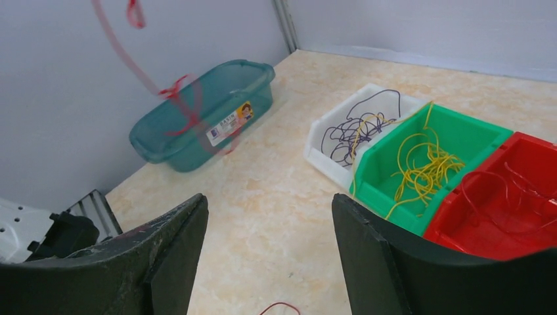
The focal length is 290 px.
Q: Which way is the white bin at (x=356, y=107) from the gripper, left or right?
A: Right
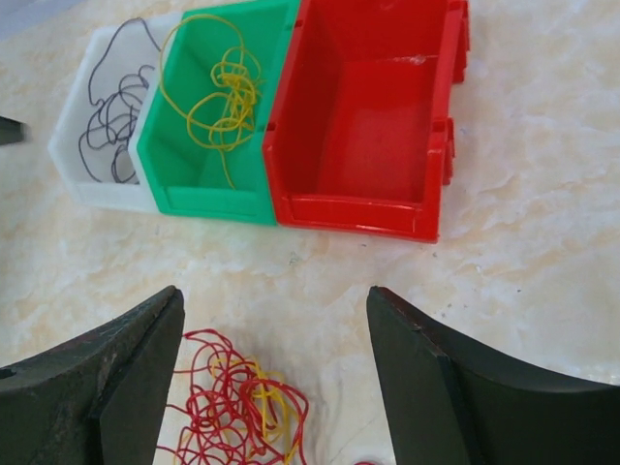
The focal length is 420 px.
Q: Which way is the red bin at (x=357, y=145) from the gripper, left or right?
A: Right
